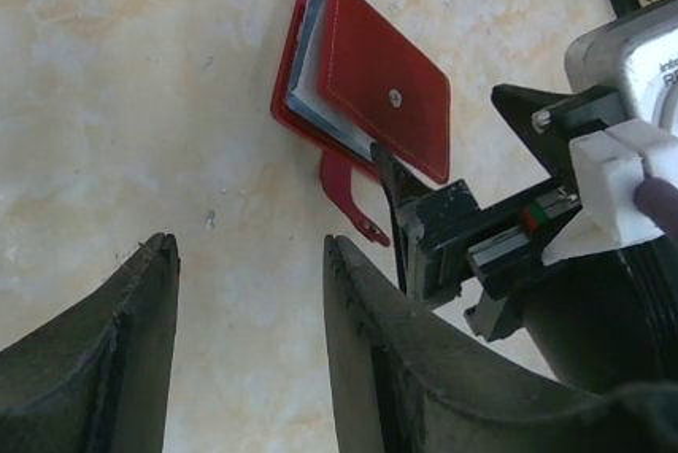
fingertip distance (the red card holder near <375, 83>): 0.18 m
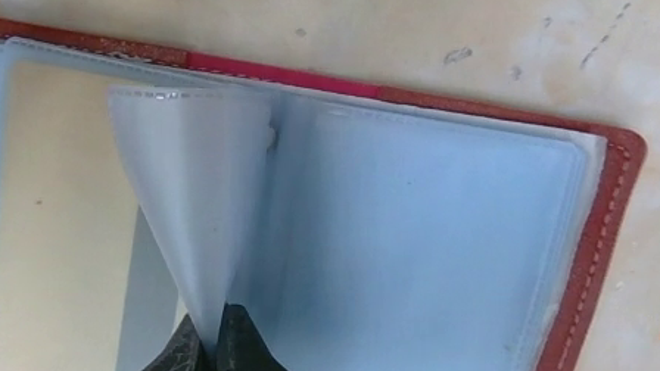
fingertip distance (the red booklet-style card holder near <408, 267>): 0.05 m
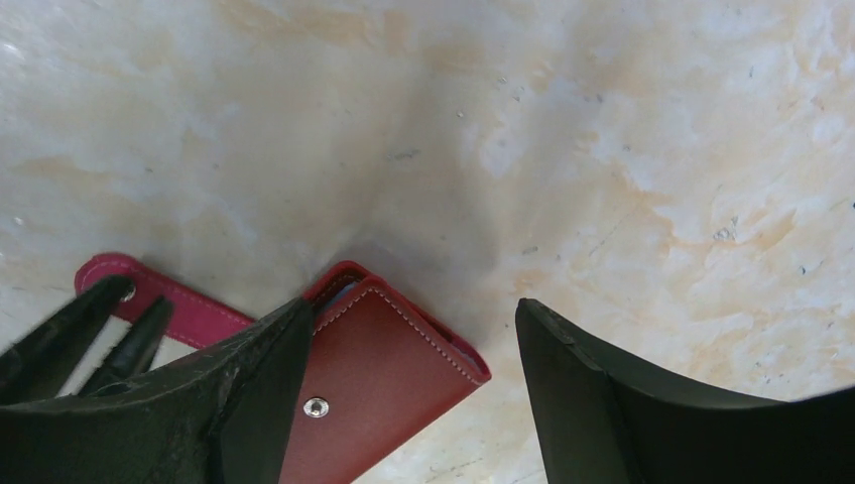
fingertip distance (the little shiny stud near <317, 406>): 0.05 m
